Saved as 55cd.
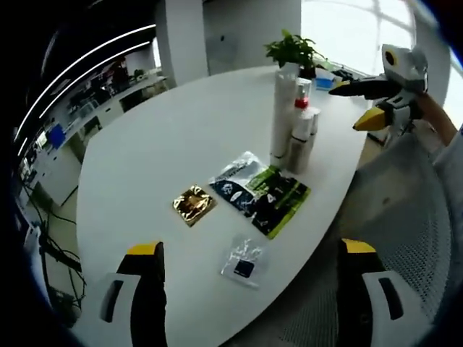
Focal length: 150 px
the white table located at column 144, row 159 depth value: 0.346 m
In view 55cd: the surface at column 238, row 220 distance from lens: 0.232 m
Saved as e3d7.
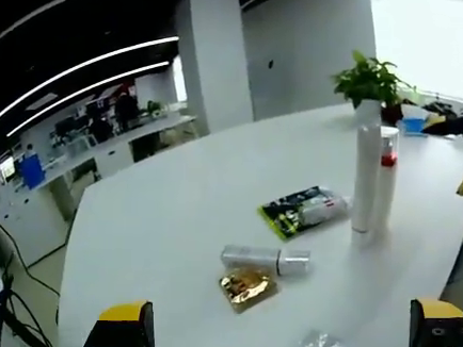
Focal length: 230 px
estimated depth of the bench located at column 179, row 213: 0.492 m
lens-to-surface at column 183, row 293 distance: 0.280 m
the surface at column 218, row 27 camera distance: 2.455 m
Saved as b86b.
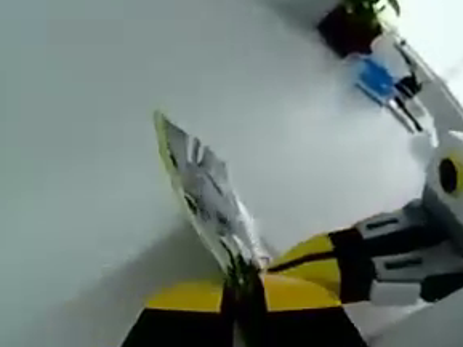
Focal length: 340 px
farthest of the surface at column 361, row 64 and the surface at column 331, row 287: the surface at column 361, row 64
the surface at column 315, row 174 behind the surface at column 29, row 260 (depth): 0.213 m
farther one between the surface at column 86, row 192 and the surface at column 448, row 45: the surface at column 448, row 45
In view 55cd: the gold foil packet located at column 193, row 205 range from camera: 0.251 m
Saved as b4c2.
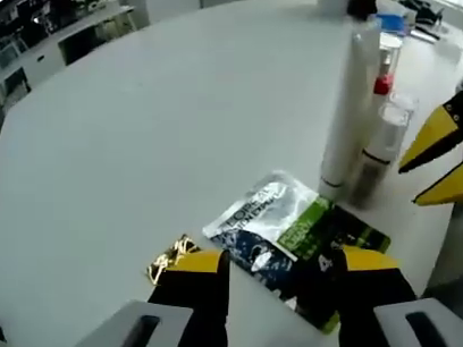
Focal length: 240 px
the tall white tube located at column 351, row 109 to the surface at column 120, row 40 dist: 0.997 m
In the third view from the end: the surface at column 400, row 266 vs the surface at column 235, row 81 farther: the surface at column 235, row 81
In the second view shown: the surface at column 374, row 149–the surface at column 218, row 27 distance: 2.914 m
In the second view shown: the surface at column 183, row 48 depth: 2.660 m
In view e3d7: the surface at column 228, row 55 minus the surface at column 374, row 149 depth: 2.430 m
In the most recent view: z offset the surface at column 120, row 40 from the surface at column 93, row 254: 0.571 m
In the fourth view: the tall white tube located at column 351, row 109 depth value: 0.152 m
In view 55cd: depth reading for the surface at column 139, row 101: 2.049 m
